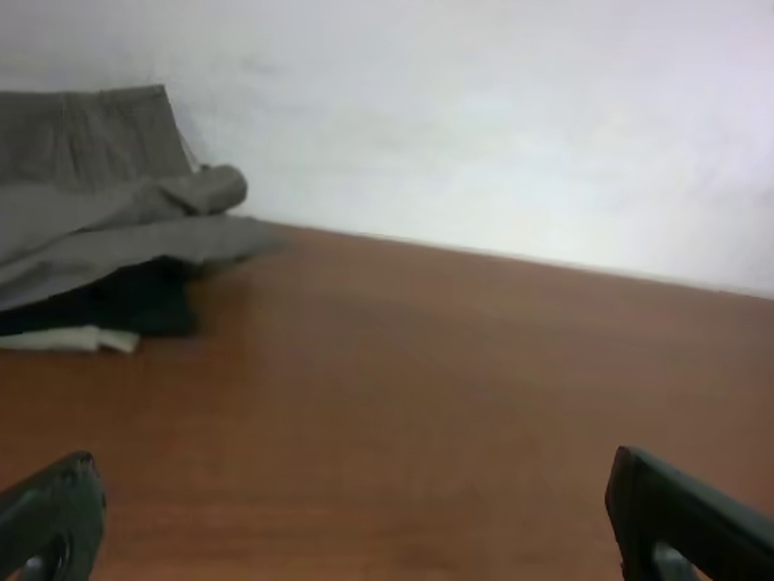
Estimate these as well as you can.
Check: the grey cloth at (20, 192) lies to the left of the end effector? (yes/no) -> yes
The grey cloth at (20, 192) is how far from the camera? Answer in a sentence. -> The grey cloth at (20, 192) sits 364 mm from the camera.
